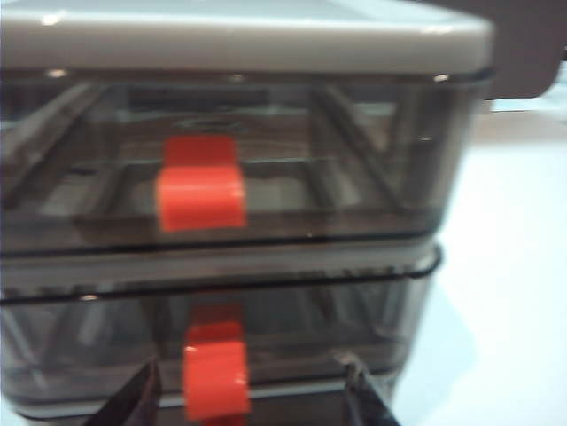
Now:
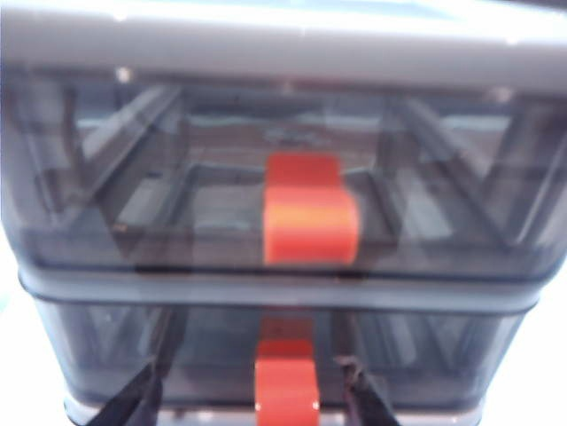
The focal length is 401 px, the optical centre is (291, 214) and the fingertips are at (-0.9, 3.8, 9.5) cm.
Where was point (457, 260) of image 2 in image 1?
[353, 222]
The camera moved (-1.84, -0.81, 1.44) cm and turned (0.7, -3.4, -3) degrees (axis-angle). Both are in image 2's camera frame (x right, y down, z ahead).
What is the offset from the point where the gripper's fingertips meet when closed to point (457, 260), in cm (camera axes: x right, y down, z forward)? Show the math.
Same point in image 1: (353, 222)
Lens distortion: small
With the camera's turn undone = (353, 222) rotated by (-0.7, 3.4, 3) degrees = (377, 231)
Shift in x = 377 - 457 = -80 px
Pixels from centre = 377 - 291 = 86 px
Depth = (focal length × move right - pixels from centre × move ahead) / shift = (401 × (-1.84) - 86 × 1.44) / (-80) = (-737.84 - 123.84) / (-80) = -861.68 / (-80) = 10.8 cm
Right of the camera = (x - centre x) × depth / focal length = (457 - 291) × 10.8 / 401 = 4.5 cm
Down from the camera = (y - centre y) × depth / focal length = (260 - 214) × 10.8 / 401 = 1.2 cm
From the fingertips = (right, down, depth) - fingertips = (4.5, 1.2, 10.8) - (-0.9, 3.8, 9.5) = (5.4, -2.6, 1.3) cm
Between the fingers? no
